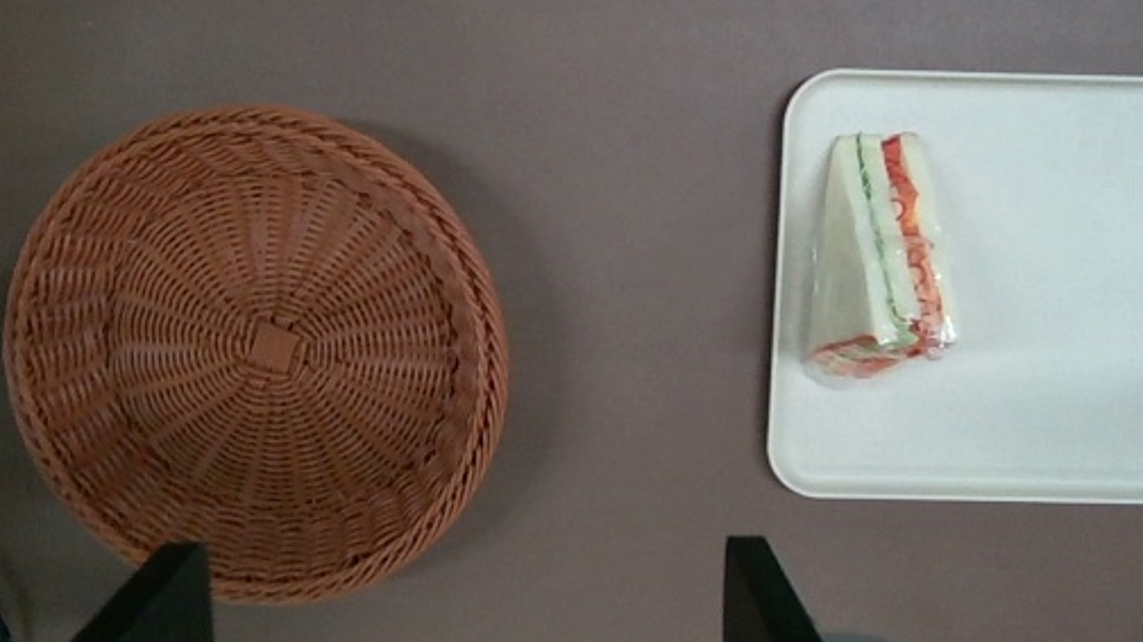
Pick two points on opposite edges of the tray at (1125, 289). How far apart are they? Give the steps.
True size: about 26.9 cm
Opposite edges: (1035, 502), (1044, 76)
Apparent size = sqrt((1044 - 1035)^2 + (502 - 76)^2) = 426 px
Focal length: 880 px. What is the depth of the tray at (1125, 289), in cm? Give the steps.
Depth = focal length * true size / apparent size = 880 * 26.9 / 426 = 55.6 cm
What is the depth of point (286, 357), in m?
0.542
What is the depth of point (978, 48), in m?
0.527
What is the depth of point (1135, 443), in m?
0.556
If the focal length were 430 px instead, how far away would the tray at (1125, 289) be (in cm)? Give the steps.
Depth = focal length * true size / apparent size = 430 * 26.9 / 426 = 27.2 cm
